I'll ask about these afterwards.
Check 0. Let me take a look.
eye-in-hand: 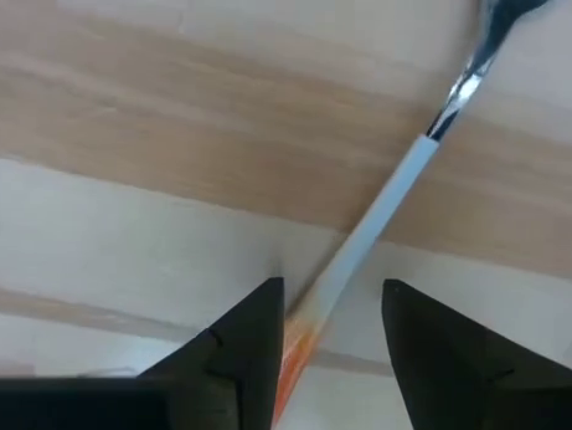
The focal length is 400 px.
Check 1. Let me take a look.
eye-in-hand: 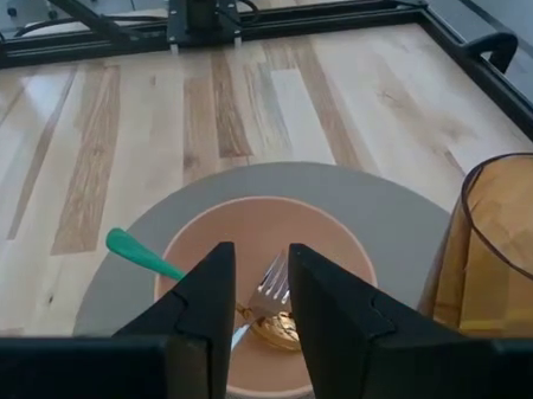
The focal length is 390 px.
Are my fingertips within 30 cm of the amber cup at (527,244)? yes
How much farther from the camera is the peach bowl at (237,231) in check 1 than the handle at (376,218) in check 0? 19.3 cm
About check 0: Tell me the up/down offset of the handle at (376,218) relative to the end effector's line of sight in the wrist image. 1.8 cm up
